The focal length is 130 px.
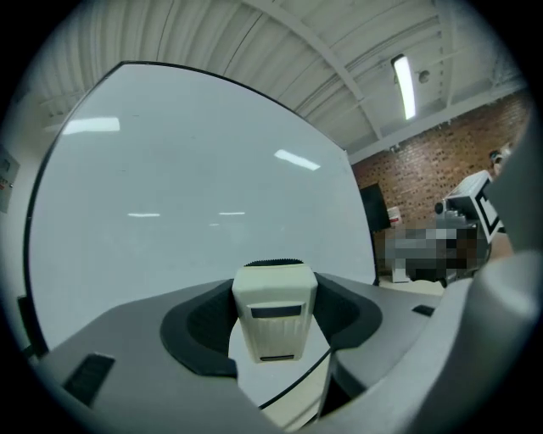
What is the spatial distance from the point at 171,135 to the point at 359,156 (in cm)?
314.7

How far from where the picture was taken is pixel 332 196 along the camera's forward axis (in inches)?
16.89

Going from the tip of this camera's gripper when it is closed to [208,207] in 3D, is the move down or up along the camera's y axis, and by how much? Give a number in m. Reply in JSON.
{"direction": "up", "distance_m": 0.065}

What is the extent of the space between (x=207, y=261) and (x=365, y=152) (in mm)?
3185

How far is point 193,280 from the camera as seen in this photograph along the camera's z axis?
14.1cm

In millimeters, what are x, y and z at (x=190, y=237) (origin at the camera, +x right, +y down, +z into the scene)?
(-108, 30, 152)

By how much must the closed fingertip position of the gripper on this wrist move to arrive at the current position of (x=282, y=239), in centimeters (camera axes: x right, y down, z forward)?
(1.2, -0.6, 13.6)

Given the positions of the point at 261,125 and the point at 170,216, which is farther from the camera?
the point at 261,125

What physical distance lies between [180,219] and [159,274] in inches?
2.95

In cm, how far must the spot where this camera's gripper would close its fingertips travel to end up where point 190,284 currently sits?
12.2

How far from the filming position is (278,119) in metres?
0.345

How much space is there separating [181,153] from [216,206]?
0.101 m

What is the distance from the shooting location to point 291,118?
0.399m

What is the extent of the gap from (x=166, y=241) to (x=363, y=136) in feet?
10.802

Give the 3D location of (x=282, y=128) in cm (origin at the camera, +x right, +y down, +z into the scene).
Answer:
(3.0, -26.0, 34.1)

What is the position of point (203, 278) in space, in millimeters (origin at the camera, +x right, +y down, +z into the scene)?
(-92, 85, 150)

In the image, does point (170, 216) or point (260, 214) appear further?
point (260, 214)

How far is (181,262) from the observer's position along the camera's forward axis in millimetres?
138

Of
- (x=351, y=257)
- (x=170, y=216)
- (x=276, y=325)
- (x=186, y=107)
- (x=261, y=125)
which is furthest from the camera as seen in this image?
(x=351, y=257)

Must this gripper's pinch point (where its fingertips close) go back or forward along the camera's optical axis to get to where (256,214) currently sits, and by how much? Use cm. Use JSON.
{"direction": "forward", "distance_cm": 11.3}

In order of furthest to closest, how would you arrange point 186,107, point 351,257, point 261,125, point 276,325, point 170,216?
point 351,257
point 261,125
point 186,107
point 170,216
point 276,325

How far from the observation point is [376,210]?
161.1 cm

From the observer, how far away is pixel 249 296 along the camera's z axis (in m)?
0.069

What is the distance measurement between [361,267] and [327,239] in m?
0.334

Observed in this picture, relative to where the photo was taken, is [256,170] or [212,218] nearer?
[212,218]

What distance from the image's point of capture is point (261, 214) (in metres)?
0.230

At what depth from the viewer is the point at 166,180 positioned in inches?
5.69
